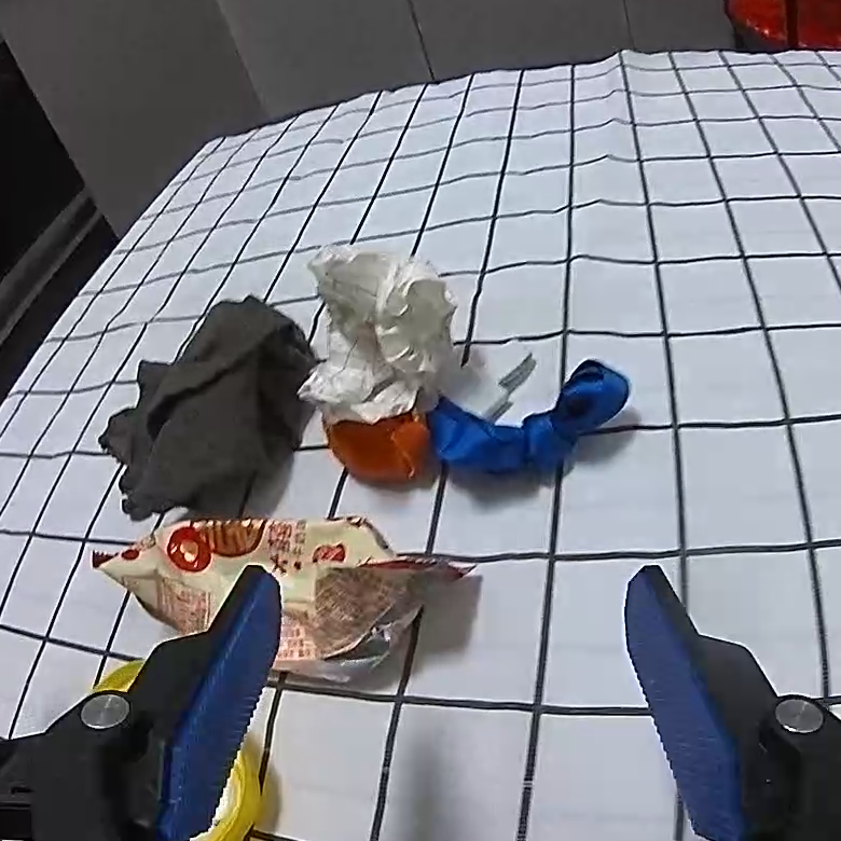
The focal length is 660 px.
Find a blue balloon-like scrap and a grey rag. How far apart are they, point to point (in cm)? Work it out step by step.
Blue balloon-like scrap: pixel (529, 427), depth: about 20.4 cm
Grey rag: pixel (217, 411), depth: about 22.1 cm
Offset across the image: about 10.6 cm
Depth offset = 22.1 - 20.4 = 1.7 cm
Straight-line distance = sqrt(offset across the image^2 + depth offset^2) = sqrt(10.6^2 + 1.7^2) = 10.7 cm
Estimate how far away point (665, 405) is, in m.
0.218
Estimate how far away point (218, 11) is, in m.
0.985
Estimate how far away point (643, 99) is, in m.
0.376
